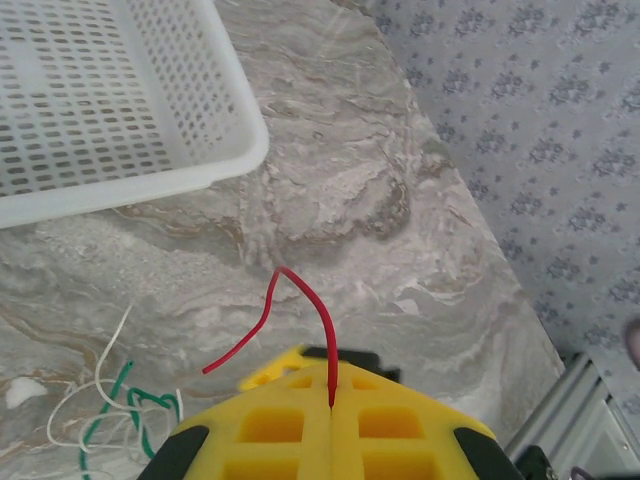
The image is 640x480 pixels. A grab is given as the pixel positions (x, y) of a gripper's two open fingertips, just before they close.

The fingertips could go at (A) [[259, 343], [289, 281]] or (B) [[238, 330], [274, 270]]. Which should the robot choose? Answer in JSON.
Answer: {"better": "B", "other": "slips"}

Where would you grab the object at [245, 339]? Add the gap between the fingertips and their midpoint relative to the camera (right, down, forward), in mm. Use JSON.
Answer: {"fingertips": [[233, 325], [260, 345]], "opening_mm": 30, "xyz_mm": [-69, 84, 348]}

